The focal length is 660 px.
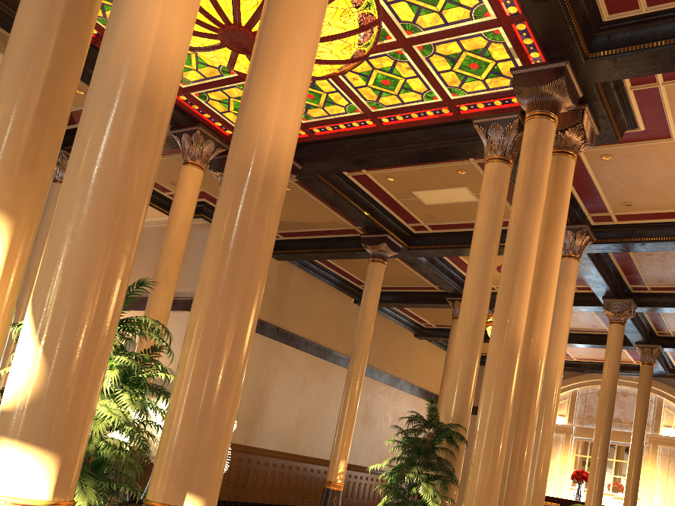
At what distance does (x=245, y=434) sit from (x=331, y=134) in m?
8.10

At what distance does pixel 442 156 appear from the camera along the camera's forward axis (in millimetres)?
9974

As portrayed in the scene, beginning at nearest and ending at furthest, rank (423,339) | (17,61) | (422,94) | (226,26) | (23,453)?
1. (23,453)
2. (17,61)
3. (226,26)
4. (422,94)
5. (423,339)

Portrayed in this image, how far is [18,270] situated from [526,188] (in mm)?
5261

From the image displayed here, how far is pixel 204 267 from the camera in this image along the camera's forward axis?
359 centimetres

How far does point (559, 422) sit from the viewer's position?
22.4m

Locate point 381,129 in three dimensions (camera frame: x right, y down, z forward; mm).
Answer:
(647, -1778, 10137)

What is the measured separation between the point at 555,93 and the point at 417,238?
6.70 meters

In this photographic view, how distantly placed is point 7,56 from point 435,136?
22.5 ft

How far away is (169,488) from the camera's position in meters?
3.18

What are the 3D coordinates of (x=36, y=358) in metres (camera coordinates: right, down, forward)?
(-1.18, 0.42, 2.70)

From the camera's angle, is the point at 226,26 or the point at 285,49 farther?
the point at 226,26

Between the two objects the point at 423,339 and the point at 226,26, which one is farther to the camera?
the point at 423,339

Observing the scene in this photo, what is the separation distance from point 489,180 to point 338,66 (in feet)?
7.57

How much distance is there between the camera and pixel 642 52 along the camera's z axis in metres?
7.00

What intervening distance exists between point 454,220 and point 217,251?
9.79 metres

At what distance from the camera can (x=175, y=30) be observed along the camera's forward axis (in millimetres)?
3235

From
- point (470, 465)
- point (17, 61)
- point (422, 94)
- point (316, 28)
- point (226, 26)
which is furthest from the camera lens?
point (422, 94)

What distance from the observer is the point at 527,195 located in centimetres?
718

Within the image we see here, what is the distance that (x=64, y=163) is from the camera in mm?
12827

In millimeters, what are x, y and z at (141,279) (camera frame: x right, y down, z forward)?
(-1154, 171, 4074)

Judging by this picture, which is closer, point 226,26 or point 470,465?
point 470,465

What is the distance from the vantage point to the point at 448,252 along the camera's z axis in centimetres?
1374
